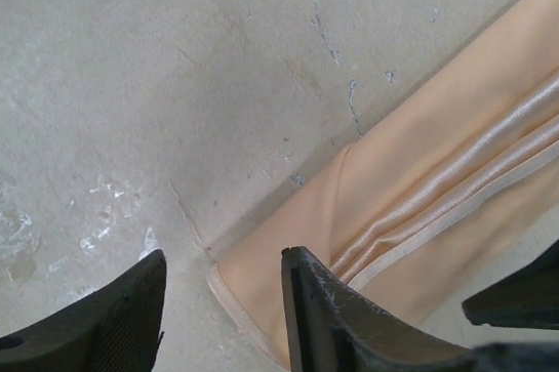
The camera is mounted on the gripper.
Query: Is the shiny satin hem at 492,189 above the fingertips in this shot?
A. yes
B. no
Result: A
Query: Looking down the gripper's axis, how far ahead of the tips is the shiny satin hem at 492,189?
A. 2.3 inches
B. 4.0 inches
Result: A
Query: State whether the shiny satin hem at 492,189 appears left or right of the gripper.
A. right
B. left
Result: A
